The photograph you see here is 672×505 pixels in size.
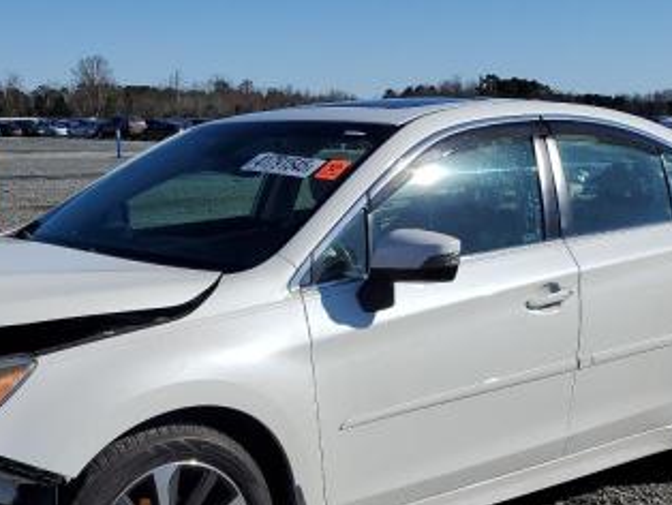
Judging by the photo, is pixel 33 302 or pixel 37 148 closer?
pixel 33 302

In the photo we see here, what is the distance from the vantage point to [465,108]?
4691mm

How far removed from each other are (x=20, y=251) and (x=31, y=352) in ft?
3.15

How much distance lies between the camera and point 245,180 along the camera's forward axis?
15.2 ft

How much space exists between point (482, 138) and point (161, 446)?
1.88 m

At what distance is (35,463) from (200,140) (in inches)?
86.8

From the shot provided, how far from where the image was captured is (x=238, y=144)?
477 centimetres

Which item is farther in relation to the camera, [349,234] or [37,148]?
[37,148]

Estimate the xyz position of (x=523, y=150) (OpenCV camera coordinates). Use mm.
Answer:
(700, -379, 4699)

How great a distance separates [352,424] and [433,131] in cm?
118

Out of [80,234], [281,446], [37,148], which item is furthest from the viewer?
[37,148]

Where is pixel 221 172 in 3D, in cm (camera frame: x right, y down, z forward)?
(-44, -31, 469)

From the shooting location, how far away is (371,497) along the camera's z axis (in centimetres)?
391

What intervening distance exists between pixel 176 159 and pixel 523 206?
139 centimetres

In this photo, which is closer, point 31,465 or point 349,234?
point 31,465

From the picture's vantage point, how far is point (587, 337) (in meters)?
4.59

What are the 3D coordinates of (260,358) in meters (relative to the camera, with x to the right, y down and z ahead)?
(-0.22, 0.31, 3.57)

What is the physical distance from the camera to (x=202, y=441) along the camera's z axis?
341cm

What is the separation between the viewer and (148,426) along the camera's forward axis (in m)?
3.35

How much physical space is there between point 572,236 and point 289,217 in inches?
47.9

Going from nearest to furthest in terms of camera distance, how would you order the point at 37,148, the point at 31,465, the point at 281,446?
the point at 31,465 < the point at 281,446 < the point at 37,148

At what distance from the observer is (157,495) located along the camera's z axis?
3346 millimetres

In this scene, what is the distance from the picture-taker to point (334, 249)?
3.94 meters
